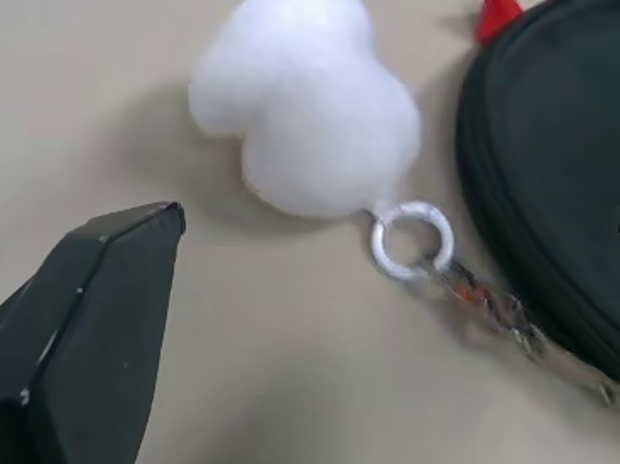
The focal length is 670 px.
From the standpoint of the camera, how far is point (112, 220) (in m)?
0.089

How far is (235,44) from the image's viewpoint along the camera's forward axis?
160 mm

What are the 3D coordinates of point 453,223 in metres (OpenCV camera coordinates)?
(0.041, -0.002, 0.189)

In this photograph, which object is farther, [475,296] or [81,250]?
[475,296]

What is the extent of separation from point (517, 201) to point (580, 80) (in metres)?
0.066

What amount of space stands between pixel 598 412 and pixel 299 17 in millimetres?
124

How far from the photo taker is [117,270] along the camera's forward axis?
78mm

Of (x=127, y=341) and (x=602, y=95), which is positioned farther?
(x=602, y=95)

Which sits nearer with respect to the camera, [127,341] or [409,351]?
[127,341]

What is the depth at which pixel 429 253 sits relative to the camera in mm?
182

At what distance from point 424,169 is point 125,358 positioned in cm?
14.6

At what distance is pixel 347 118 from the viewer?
160 millimetres

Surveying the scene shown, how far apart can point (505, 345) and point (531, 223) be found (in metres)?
0.034

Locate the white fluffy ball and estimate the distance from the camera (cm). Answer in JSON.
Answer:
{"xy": [303, 118], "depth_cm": 15.8}

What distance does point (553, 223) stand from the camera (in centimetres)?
16.8

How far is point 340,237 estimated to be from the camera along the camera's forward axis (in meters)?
0.192

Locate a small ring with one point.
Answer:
(413, 242)

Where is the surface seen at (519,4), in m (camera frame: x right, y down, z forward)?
(0.080, -0.087, 0.245)

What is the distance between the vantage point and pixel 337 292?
0.181m
